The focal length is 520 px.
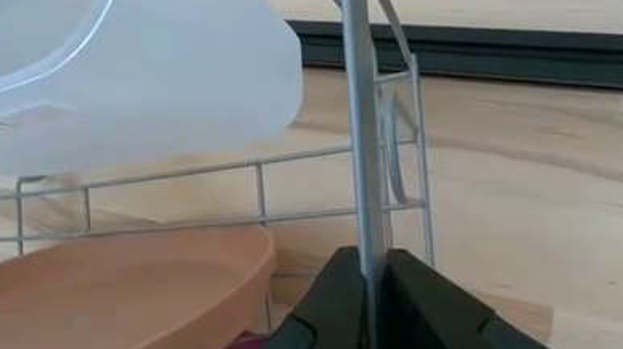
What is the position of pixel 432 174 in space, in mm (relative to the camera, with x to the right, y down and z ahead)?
(57, 0, 246)

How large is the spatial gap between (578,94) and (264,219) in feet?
0.527

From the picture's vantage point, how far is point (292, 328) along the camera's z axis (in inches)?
2.74

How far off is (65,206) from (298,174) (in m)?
0.167

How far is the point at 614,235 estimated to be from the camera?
0.704 ft

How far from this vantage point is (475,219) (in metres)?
0.238

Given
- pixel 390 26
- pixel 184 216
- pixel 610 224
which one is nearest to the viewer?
pixel 610 224

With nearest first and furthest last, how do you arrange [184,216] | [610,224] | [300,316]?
[300,316] < [610,224] < [184,216]

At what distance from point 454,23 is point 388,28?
31mm

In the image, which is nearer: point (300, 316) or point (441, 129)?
point (300, 316)

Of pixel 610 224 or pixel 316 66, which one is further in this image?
pixel 316 66

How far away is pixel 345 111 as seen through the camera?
265mm

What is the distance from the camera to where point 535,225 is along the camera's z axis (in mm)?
227

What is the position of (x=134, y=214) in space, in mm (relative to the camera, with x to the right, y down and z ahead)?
(-106, 24, 316)

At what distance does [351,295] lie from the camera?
0.080 metres

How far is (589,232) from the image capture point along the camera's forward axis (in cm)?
21.8

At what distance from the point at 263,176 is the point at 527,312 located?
14.6 centimetres

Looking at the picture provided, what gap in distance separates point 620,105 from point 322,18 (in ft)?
0.484

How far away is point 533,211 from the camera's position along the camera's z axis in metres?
0.228

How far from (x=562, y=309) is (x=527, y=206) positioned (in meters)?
0.047

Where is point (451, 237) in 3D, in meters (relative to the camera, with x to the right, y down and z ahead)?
(0.065, 0.029, 0.241)

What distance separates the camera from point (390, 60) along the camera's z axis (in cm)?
24.8
